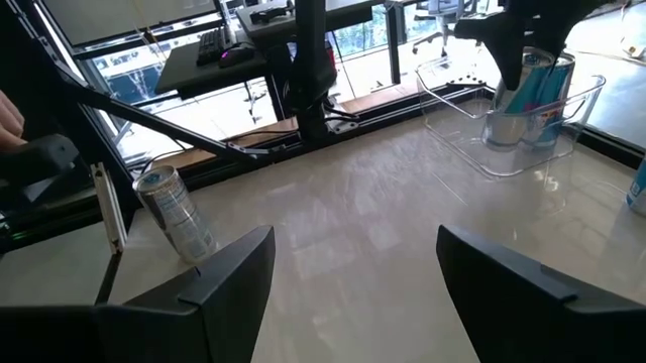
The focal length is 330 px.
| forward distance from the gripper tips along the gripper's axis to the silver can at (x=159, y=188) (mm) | 261 |
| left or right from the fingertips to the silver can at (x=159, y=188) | left |
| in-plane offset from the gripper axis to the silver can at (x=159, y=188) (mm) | 211 left and 86 down |
